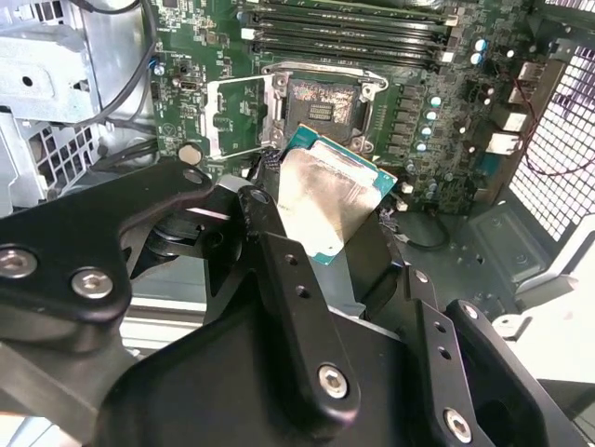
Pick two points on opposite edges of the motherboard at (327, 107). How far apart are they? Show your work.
Real size ≈ 30.0 cm
Edge pixels: (154, 107), (522, 107)
Apparent size = 522 − 154 = 368 px
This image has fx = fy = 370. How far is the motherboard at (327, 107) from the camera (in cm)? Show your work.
Distance from the camera = focal length × real size / apparent size = 370 × 30.0 / 368 = 30.2 cm
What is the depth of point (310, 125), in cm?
31.7
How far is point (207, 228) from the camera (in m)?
0.11
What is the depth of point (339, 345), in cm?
7.1
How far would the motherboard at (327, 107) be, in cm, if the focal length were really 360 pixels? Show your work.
Distance from the camera = focal length × real size / apparent size = 360 × 30.0 / 368 = 29.3 cm
